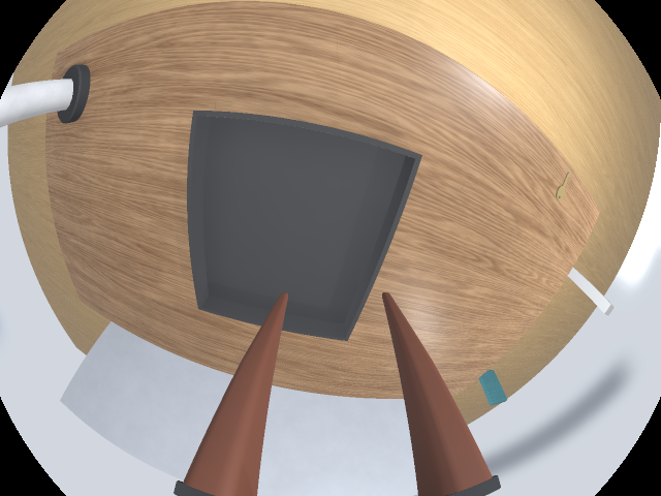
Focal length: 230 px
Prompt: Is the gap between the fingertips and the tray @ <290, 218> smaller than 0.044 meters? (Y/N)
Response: N

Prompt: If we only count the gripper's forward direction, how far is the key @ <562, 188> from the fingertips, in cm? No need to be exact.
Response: 10

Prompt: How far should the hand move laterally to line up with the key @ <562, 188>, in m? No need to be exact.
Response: 0.32 right

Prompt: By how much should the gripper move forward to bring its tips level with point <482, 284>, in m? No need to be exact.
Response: 0.11

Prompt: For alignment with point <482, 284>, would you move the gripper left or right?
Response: right

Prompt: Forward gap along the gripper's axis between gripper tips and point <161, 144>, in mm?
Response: 97

